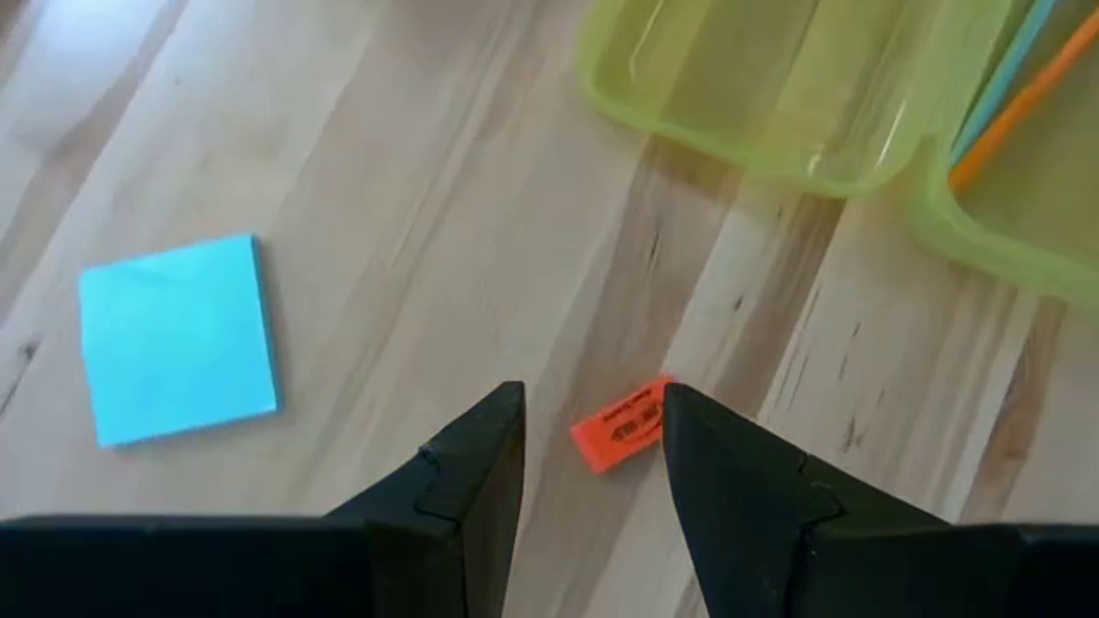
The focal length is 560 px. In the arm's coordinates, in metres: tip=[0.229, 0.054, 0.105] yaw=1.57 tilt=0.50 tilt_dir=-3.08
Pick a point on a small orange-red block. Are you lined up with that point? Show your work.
Small orange-red block: at (620, 423)
Where the gripper would land: (589, 403)
Error right in the picture ≈ 0.013 m
Error up in the picture ≈ -0.007 m
Picture right, in the arm's axes = (cos(yaw), sin(yaw)) = (cos(1.57), sin(1.57)) = (0.001, 1.000)
Picture up, in the arm's axes = (-sin(yaw), cos(yaw)) = (-1.000, 0.001)
Move = error right * picture right + error up * picture up = 0.013 * (0.001, 1.000) + (-0.007) * (-1.000, 0.001) = (0.007, 0.013) m
Goal = tip + move = (0.229, 0.054) + (0.007, 0.013) = (0.236, 0.067) m
Distance to move = sqrt(0.007^2 + 0.013^2) = 0.015 m
Lined up (within 0.02 m)? 0.015 < 0.02, so yes
